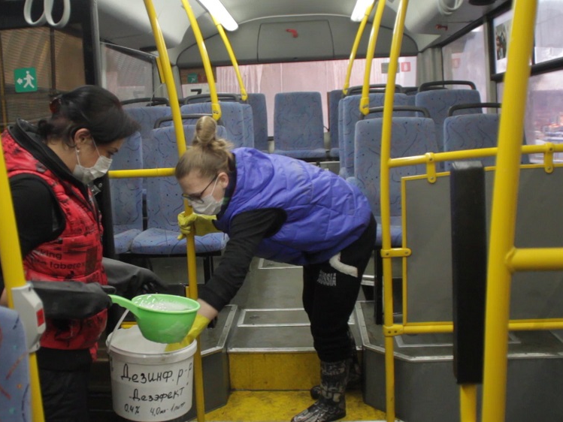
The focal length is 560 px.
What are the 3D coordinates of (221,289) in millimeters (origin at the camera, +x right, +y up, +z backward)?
(-198, -258, -1823)

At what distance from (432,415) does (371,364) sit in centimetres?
35

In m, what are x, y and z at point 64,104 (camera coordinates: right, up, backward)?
(-0.59, 0.29, -1.48)

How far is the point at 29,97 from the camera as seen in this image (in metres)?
2.06

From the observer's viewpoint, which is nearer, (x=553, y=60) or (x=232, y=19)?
(x=553, y=60)

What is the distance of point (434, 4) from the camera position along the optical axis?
18.6 feet

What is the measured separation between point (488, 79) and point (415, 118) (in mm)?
2171

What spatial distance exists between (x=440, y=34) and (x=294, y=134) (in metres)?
2.16

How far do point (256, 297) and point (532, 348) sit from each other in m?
1.70

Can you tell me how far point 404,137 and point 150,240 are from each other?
177cm

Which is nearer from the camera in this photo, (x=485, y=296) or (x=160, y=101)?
(x=485, y=296)

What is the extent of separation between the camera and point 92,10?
6.85 ft

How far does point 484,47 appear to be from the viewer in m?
5.59

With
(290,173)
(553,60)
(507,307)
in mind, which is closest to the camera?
(507,307)

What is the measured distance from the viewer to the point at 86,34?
2116 millimetres

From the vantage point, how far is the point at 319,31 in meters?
8.36

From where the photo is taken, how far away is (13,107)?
202 centimetres

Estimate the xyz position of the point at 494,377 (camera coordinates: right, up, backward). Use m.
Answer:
(0.35, -0.28, -0.95)

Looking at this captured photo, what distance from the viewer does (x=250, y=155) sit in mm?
2104

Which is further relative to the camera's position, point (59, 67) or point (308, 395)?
point (308, 395)

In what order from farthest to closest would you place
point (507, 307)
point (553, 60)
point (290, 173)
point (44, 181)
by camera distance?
point (553, 60) > point (290, 173) > point (44, 181) > point (507, 307)

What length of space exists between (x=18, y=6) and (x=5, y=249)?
1.27 metres

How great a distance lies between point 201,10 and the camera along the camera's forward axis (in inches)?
295
